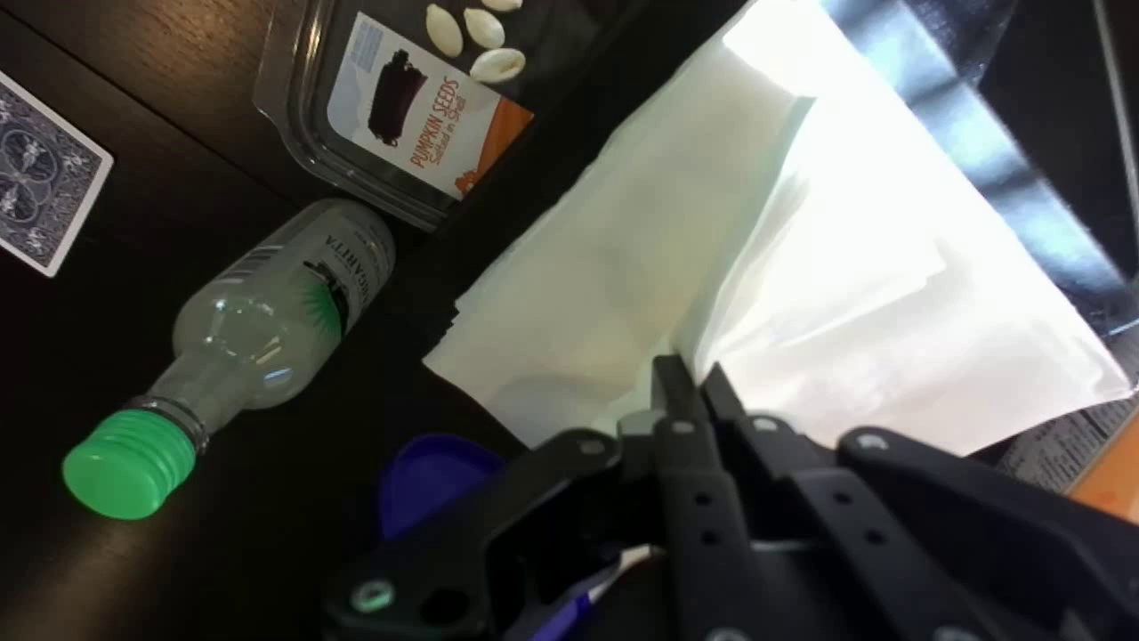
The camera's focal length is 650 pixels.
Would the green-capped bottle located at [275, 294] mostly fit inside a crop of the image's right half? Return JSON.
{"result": "no"}
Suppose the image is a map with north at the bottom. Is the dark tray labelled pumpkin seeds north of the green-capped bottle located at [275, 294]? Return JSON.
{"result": "no"}
